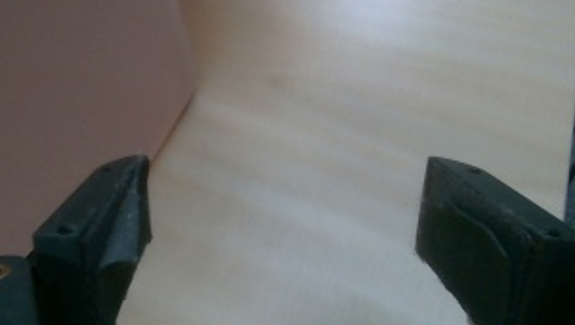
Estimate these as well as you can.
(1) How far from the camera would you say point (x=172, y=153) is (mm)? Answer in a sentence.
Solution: Point (x=172, y=153) is at a depth of 185 mm.
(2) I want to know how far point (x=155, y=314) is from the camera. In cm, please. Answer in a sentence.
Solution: The camera is separated from point (x=155, y=314) by 15.2 cm.
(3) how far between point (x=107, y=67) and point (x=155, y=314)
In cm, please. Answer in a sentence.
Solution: The vector from point (x=107, y=67) to point (x=155, y=314) has a length of 9.2 cm.
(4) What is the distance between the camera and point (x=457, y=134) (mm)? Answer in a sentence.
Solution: Along the camera's viewing axis, point (x=457, y=134) is 185 mm out.
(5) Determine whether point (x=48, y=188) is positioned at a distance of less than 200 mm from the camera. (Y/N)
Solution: Y
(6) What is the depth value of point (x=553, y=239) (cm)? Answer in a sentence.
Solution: Looking through the camera, point (x=553, y=239) is about 6.8 cm away.
